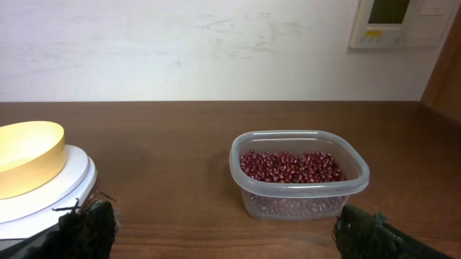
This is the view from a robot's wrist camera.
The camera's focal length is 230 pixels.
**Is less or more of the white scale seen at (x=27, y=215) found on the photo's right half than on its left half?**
less

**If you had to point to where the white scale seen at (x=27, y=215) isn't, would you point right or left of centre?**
right

